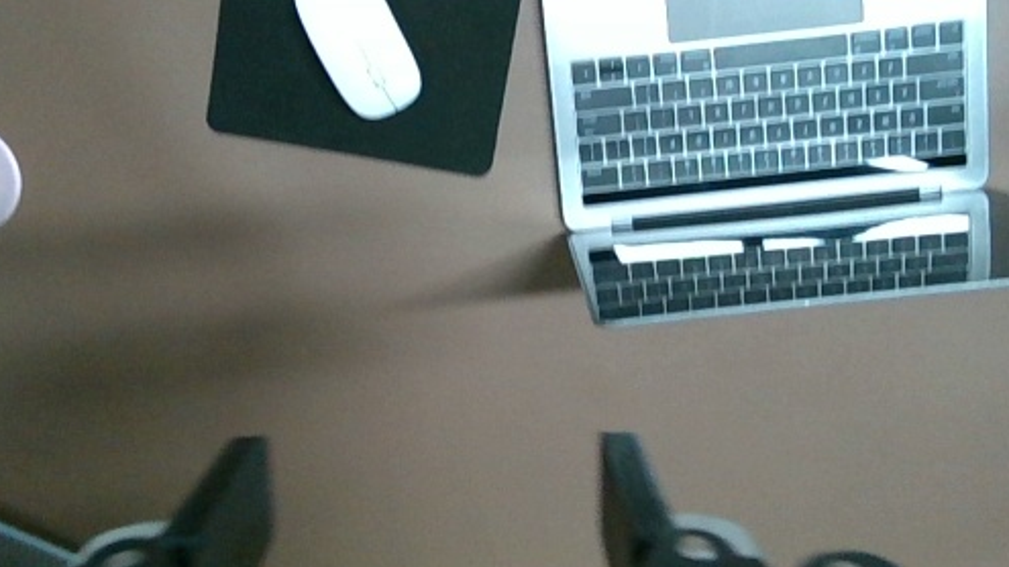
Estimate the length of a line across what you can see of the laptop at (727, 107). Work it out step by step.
Real span ≈ 30.2 cm
Edge pixels: (554, 126), (986, 80)
Span in the image = √((986 − 554)² + (126 − 80)²) = 434 px
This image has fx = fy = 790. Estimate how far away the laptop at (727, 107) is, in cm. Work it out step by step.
Depth = focal length × real span / span in the image = 790 × 30.2 / 434 = 55.0 cm
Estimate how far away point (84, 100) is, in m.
0.56
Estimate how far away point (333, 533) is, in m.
0.61
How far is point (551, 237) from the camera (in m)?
0.57
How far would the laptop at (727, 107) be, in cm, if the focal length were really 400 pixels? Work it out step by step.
Depth = focal length × real span / span in the image = 400 × 30.2 / 434 = 27.8 cm
